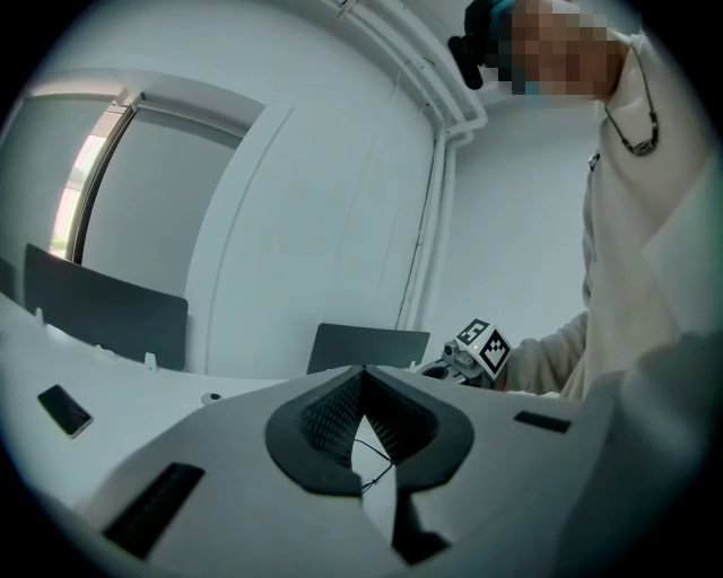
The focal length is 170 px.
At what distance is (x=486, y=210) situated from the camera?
3.557ft

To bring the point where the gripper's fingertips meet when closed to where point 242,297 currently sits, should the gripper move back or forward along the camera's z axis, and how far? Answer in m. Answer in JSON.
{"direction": "forward", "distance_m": 0.432}

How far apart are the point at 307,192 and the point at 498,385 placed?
844 mm

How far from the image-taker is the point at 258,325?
58.6cm

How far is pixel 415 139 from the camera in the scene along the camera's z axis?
41.44 inches

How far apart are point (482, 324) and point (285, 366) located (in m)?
0.742

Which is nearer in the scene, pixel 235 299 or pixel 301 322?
pixel 235 299

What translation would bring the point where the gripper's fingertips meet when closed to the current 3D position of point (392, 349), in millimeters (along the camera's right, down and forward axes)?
(160, 309, 776)

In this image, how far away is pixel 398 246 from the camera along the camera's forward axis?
1023 millimetres

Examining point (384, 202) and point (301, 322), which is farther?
point (384, 202)

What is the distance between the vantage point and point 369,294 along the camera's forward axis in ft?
3.035

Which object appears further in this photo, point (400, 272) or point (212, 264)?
point (400, 272)

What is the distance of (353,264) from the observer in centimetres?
83.5

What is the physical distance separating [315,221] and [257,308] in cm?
42.5

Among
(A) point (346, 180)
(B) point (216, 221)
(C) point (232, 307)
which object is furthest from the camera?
(A) point (346, 180)

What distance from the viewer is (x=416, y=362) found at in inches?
41.74

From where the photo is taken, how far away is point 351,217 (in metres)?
0.799

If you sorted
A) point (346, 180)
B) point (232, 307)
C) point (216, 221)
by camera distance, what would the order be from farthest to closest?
point (346, 180) > point (232, 307) > point (216, 221)

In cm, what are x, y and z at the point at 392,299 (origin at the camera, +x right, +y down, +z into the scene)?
(19.1, 10.3, 104.3)

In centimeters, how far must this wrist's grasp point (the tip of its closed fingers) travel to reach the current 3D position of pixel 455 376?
20.7

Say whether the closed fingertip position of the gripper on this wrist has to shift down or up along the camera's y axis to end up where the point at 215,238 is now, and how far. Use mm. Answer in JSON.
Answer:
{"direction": "up", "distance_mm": 199}

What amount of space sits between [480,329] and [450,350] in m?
0.065

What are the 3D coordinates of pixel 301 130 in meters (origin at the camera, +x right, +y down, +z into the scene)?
(-0.267, -0.675, 0.574)

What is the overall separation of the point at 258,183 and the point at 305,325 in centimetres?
60.5

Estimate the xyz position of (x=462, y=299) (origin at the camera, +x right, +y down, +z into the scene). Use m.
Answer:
(0.703, 0.115, 1.084)

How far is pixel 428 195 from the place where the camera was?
116.4 centimetres

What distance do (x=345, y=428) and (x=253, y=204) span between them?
0.695 m
